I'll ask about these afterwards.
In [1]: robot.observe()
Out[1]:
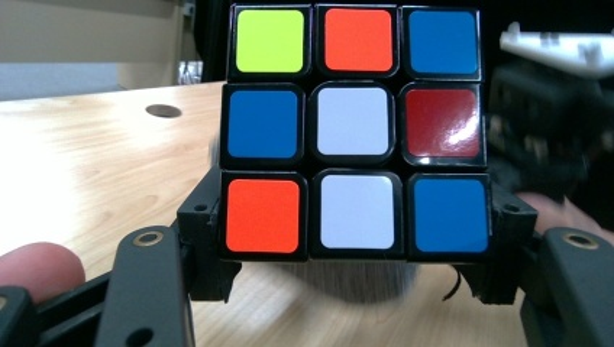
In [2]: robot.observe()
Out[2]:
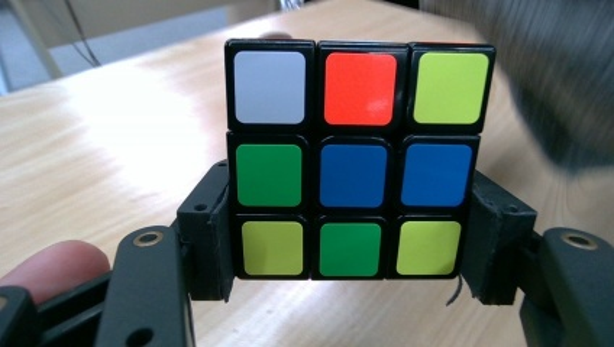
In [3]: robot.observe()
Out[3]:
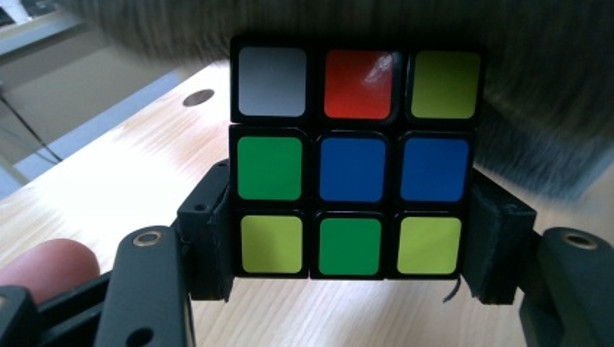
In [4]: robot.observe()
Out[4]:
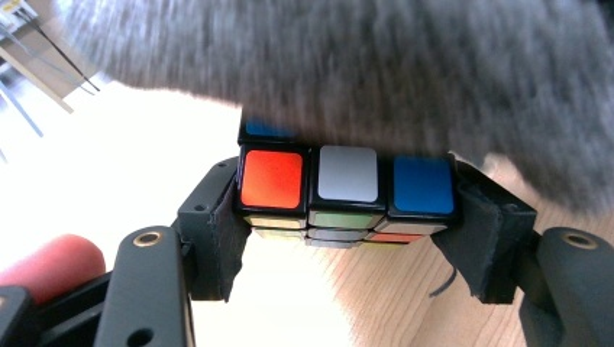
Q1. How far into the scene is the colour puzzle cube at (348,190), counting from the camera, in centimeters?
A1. 8.2 cm or so.

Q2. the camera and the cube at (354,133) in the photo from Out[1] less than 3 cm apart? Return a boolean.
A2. false

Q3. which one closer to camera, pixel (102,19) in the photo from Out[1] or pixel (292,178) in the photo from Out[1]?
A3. pixel (292,178) in the photo from Out[1]

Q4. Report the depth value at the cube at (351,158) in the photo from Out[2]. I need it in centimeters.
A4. 8.0 cm, roughly.

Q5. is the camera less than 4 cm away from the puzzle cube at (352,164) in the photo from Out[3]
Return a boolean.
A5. false

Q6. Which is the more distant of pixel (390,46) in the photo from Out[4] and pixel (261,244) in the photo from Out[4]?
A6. Pixel (261,244) in the photo from Out[4] lies farther out.

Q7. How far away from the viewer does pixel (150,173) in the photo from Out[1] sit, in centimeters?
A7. Close to 32.1 cm.

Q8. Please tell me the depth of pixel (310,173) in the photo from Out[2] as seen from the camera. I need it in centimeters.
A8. Somewhere near 8.2 cm.

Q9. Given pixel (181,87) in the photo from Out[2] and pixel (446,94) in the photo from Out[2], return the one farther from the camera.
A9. I'd go with pixel (181,87) in the photo from Out[2].

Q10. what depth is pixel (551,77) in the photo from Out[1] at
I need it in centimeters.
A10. The depth is 16.4 cm.

